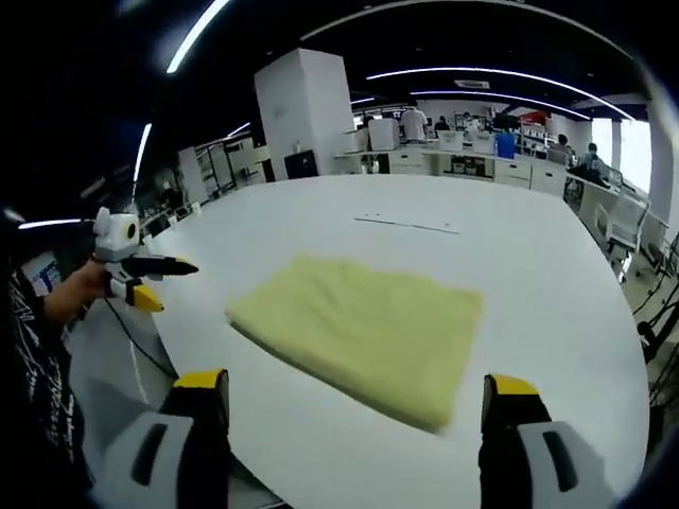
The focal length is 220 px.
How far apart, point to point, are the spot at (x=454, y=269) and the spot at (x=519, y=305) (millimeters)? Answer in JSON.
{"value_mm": 136}
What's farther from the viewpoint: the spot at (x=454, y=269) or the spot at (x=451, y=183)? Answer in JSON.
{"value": "spot at (x=451, y=183)"}
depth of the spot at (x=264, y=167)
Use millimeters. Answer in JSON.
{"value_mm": 3180}
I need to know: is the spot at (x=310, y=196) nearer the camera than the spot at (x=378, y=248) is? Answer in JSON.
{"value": false}
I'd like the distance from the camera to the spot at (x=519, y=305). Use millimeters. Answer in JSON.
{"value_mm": 270}
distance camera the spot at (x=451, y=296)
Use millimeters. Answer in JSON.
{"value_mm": 313}
